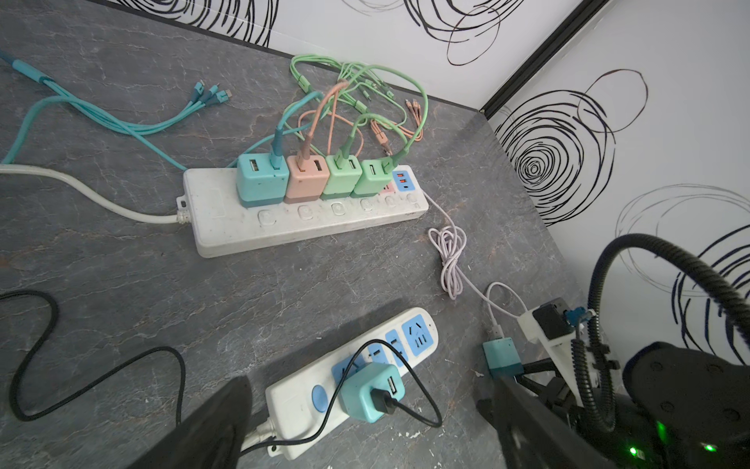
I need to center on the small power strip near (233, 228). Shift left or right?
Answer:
left
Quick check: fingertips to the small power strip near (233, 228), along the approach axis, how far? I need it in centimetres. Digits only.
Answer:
16
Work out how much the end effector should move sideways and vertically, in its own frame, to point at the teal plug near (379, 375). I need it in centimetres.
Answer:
1 right, then 10 down
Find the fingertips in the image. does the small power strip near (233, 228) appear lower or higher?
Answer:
higher
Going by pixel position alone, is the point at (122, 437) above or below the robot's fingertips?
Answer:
below
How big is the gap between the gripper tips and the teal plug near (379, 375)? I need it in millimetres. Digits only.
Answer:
124
